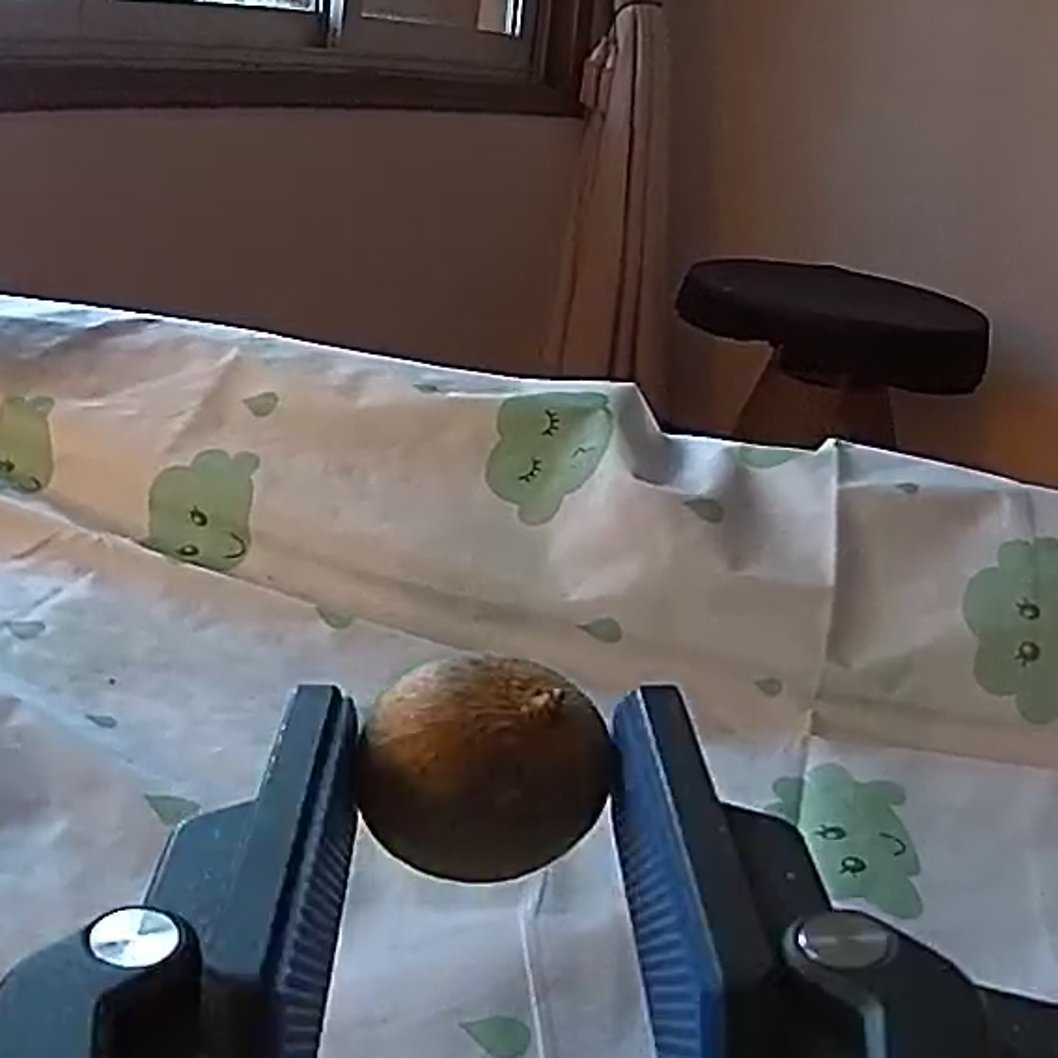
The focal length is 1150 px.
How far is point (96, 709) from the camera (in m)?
0.305
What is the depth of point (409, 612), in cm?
37.0
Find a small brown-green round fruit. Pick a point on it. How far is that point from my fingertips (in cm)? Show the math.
Where the fingertips would meet: at (483, 737), depth ~ 12.9 cm
Small brown-green round fruit: at (486, 765), depth ~ 11.0 cm
Forward = object depth - fingertip depth = 11.0 - 12.9 = -1.9 cm
Right of the fingertips ~ 0.0 cm
Down from the fingertips ~ -0.3 cm
Distance = sqrt(forward**2 + right**2 + down**2) = sqrt((-1.9)**2 + 0.0**2 + (-0.3)**2) = 1.9 cm
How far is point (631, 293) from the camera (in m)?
2.403
